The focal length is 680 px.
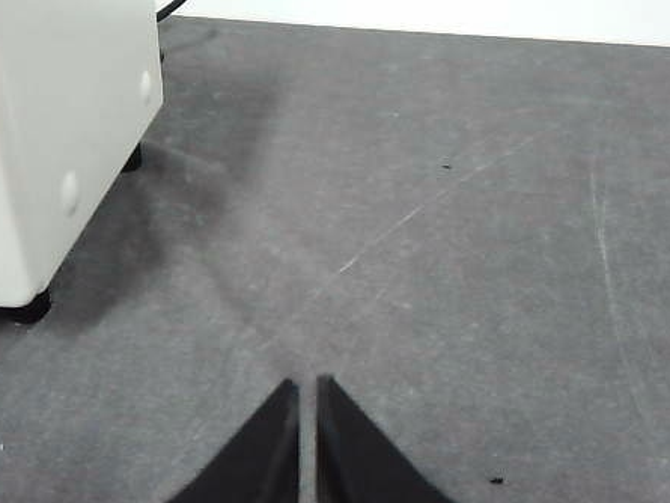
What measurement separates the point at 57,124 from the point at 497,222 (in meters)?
0.240

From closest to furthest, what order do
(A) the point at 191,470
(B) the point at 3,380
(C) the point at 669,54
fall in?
(A) the point at 191,470
(B) the point at 3,380
(C) the point at 669,54

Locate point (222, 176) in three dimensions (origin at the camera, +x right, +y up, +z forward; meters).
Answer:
(-0.069, 0.046, 0.413)

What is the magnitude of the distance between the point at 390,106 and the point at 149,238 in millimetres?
238

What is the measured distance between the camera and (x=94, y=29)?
0.969ft

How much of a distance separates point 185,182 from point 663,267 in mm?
268

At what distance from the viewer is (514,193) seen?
0.418m

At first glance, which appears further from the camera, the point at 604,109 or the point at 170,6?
the point at 170,6

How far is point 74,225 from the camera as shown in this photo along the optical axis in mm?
294

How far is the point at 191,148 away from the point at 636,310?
10.93 inches

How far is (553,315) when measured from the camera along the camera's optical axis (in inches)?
12.82

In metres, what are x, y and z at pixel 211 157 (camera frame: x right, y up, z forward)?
(-0.079, 0.061, 0.432)

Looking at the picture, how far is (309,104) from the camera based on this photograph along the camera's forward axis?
0.510 metres

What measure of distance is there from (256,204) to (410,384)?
0.156m

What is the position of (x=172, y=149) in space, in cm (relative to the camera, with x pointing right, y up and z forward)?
(-10.6, 6.6, 43.7)

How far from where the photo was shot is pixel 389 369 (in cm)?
28.9

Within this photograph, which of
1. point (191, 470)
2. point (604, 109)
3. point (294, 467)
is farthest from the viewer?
point (604, 109)

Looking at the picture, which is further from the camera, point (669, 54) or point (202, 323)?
point (669, 54)

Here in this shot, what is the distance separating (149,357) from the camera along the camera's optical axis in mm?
284

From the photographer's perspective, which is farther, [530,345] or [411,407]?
[530,345]

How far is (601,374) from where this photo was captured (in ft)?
0.972

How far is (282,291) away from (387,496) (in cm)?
24.7

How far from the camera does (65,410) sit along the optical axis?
0.258 metres
